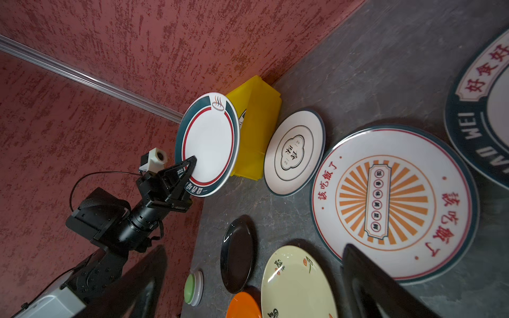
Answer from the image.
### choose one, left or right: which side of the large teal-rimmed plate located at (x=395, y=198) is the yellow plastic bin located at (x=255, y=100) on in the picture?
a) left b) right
a)

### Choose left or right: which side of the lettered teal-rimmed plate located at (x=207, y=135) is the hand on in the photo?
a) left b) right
b)

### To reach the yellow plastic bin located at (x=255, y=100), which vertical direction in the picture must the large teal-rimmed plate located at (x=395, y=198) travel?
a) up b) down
a)

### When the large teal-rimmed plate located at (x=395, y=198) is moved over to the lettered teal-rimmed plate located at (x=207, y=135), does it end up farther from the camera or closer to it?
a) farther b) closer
a)

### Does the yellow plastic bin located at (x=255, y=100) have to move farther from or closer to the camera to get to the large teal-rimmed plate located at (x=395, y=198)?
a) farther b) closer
b)

